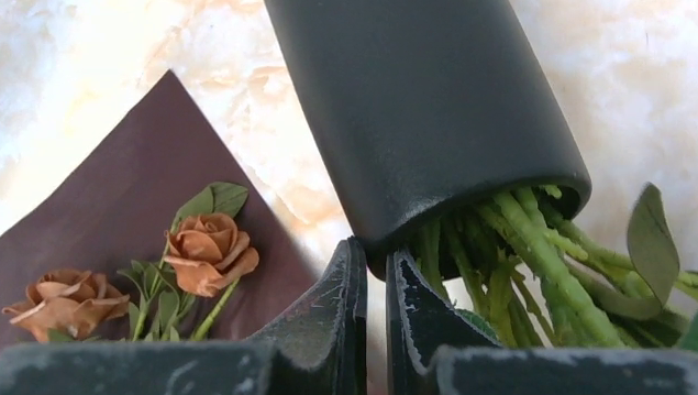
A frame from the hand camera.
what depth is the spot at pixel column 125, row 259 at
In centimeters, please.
~31.0 cm
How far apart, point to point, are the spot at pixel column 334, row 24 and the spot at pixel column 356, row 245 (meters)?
~0.074 m
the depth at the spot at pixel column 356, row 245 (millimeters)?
~134 mm
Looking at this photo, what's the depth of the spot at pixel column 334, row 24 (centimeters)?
~15.6 cm
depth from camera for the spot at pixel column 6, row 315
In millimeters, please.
~338 mm
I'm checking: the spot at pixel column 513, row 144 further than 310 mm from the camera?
No
